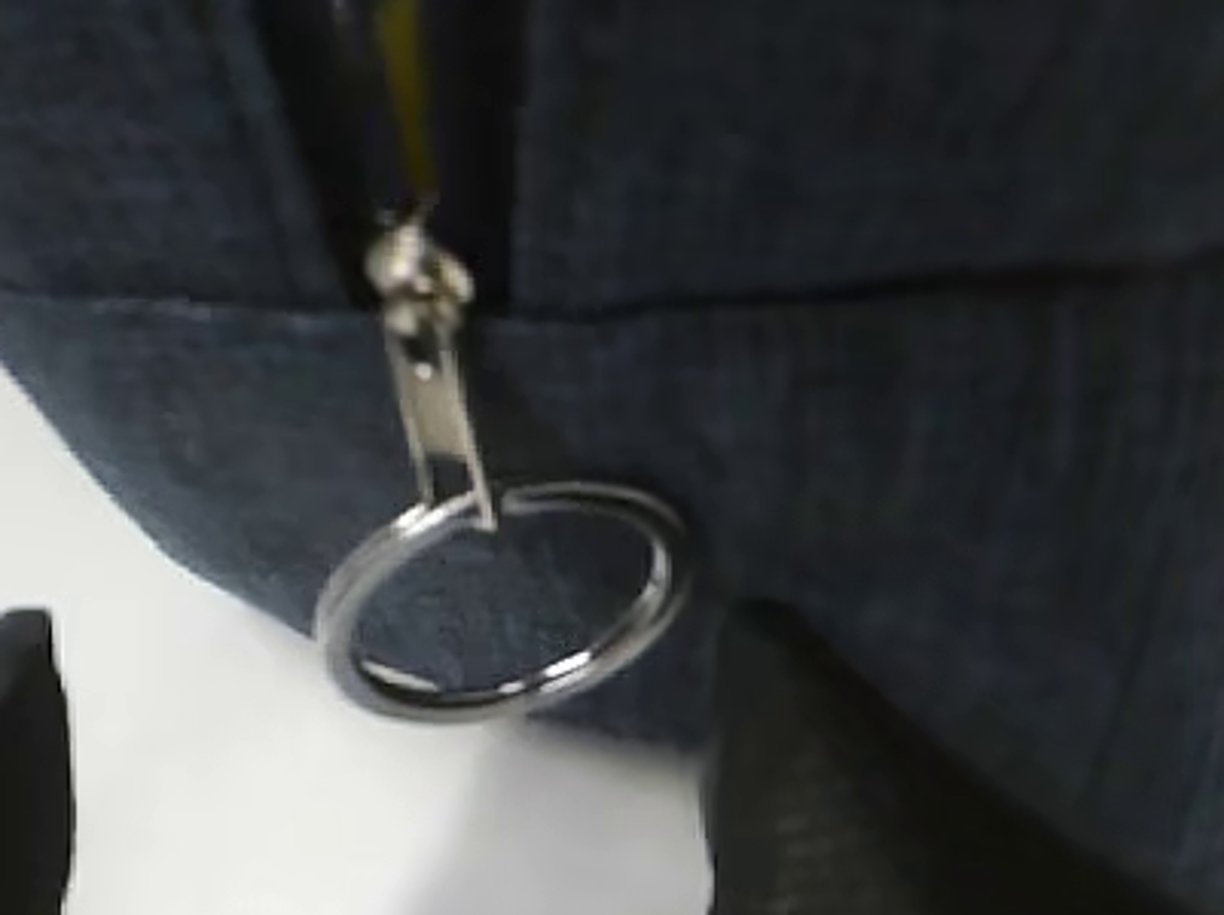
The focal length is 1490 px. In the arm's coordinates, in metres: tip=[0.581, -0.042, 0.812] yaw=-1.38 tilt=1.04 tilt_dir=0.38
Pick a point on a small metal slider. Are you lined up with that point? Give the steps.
Small metal slider: pixel (407, 279)
Spot straight below the gripper: (529, 887)
Offset right in the picture ≈ 0.013 m (as if seen from straight overhead; perspective puts the point's pixel left of the landing spot)
Offset up in the picture ≈ 0.015 m
Picture right, in the arm's axes = (cos(yaw), sin(yaw)) = (cos(-1.38), sin(-1.38)) = (0.190, -0.982)
Picture up, in the arm's axes = (-sin(yaw), cos(yaw)) = (0.982, 0.190)
Move = offset right × picture right + offset up × picture up = 0.013 × (0.190, -0.982) + 0.015 × (0.982, 0.190) = (0.017, -0.010) m
New position = tip + move = (0.581, -0.042) + (0.017, -0.010) = (0.598, -0.052) m
Length of the move = √(0.017² + (-0.010)²) = 0.01972 m
Lined up (within 0.02 m)? 0.01972 < 0.02, so yes
